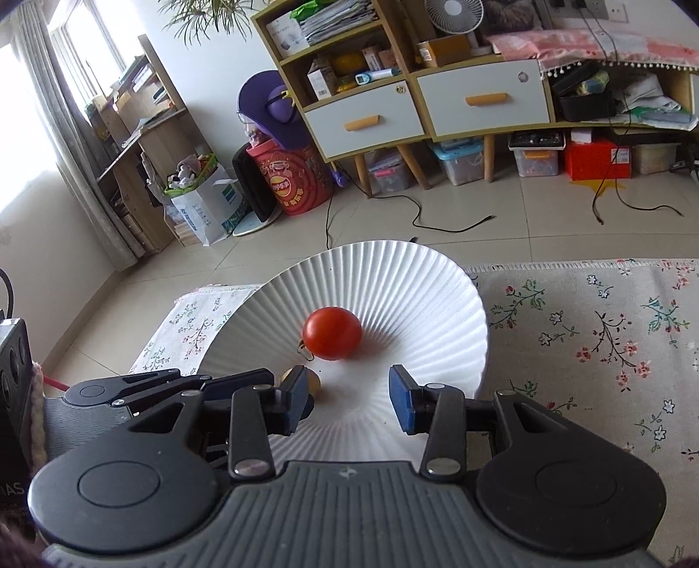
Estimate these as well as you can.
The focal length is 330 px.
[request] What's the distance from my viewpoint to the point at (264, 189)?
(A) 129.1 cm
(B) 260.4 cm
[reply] (A)
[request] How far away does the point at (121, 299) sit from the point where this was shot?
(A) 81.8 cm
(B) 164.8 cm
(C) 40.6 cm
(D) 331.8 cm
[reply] (B)
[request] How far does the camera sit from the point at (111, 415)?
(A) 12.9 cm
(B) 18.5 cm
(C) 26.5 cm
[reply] (A)
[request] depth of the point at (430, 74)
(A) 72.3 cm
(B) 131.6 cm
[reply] (A)
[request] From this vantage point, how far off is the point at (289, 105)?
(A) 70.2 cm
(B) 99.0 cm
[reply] (B)
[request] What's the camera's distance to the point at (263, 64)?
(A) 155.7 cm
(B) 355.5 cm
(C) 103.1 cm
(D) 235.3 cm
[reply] (C)
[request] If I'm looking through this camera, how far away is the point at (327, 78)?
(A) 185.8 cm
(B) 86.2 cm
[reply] (B)
